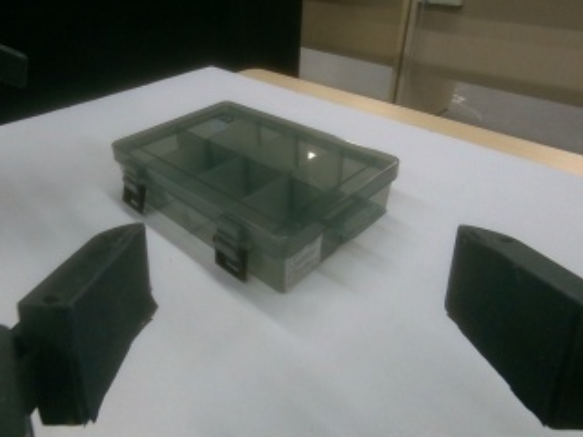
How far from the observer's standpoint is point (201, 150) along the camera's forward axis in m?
0.341

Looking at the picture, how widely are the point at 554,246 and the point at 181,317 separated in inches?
10.54

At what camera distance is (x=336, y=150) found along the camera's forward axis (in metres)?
0.326

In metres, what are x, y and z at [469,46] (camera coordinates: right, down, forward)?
(0.678, -0.661, 1.568)

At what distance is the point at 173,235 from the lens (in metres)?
0.297

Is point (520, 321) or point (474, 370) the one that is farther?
point (474, 370)

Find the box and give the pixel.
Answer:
(259, 186)

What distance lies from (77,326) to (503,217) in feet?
1.097

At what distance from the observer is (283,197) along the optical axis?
0.937ft

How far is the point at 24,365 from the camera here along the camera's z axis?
0.060 metres

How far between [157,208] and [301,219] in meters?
0.119

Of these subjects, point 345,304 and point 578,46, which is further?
point 578,46

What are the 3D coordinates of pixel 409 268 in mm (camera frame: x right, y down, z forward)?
(79, 34, 276)

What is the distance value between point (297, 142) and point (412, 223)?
0.119m

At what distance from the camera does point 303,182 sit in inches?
11.18

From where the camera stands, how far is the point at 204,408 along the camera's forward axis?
0.192m

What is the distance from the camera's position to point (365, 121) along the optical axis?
0.475 m

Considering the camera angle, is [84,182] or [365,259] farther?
[84,182]
